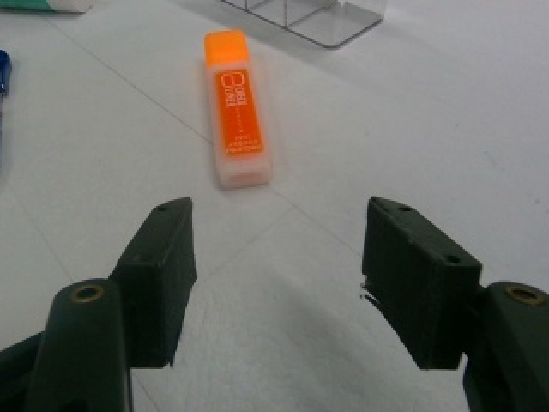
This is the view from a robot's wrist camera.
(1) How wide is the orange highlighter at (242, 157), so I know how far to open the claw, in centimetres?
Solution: 2.3 cm
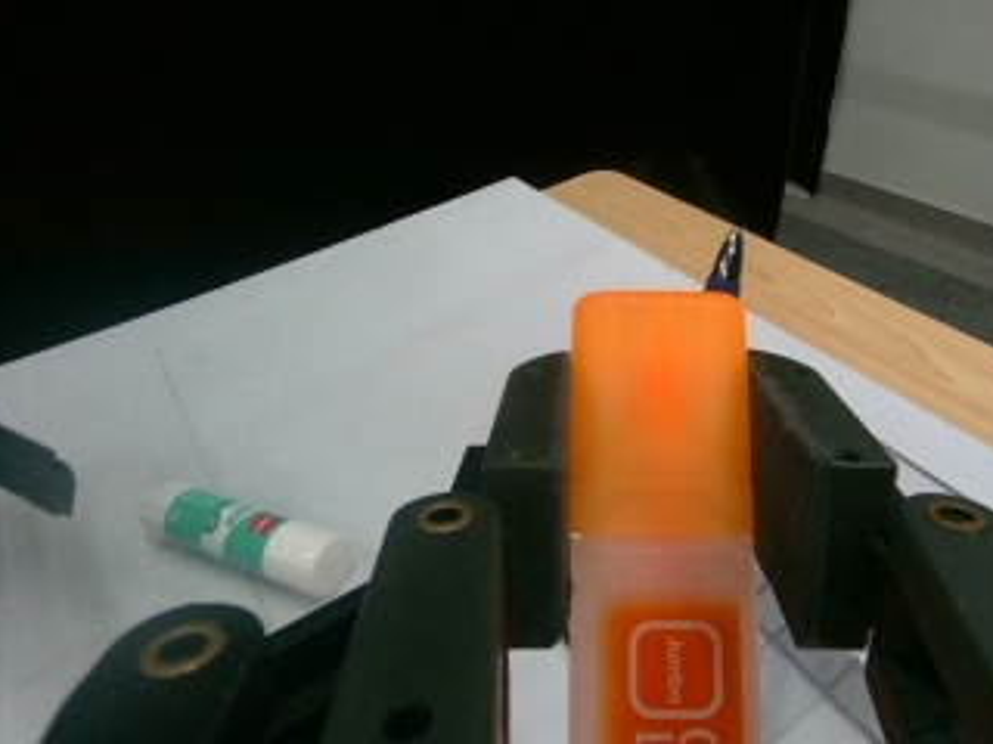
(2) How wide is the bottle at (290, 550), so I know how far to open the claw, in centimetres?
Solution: 2.3 cm
